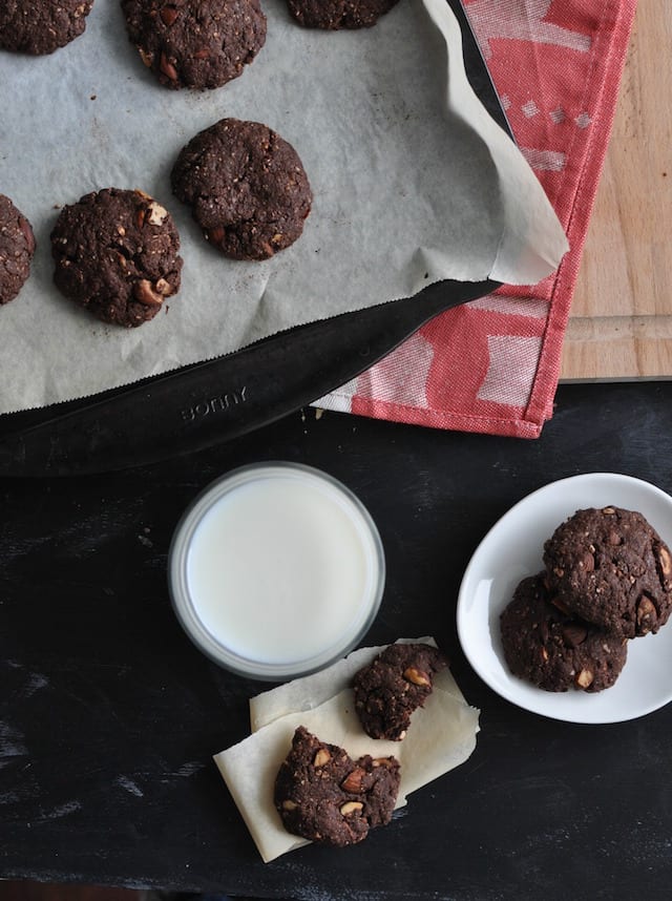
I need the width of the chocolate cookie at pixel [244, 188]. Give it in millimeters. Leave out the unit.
58

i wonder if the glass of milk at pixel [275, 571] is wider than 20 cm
No.

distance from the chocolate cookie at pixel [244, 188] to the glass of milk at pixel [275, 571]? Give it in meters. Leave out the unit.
0.163

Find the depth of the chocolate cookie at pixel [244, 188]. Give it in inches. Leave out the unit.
22.2

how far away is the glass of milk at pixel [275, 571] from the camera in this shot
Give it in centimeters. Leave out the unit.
60.1

